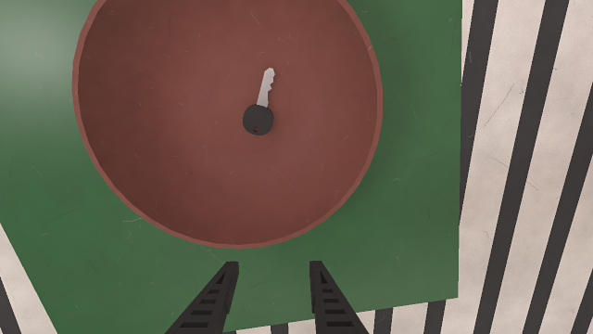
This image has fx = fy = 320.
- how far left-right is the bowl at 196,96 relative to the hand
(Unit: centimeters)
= left by 5.3
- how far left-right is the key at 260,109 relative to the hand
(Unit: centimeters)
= left by 1.2
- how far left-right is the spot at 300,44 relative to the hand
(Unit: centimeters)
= right by 1.4
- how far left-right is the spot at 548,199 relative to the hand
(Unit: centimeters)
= right by 20.4
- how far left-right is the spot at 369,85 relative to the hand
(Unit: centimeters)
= right by 5.1
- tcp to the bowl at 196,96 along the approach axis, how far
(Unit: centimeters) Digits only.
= 8.3
